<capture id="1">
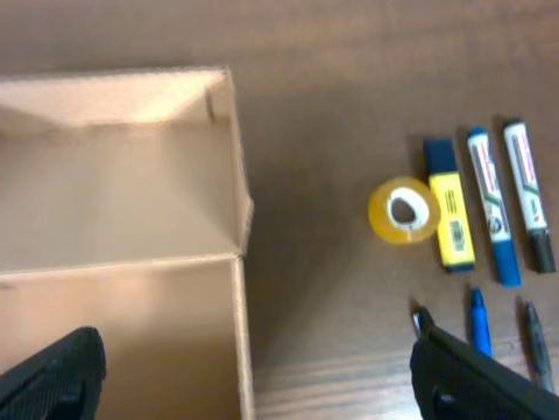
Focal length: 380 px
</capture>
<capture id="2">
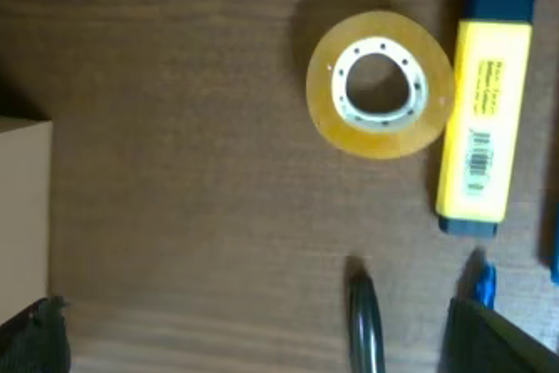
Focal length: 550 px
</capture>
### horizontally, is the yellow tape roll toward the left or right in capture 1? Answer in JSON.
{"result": "right"}

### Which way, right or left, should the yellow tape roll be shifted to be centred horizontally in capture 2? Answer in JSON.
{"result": "left"}

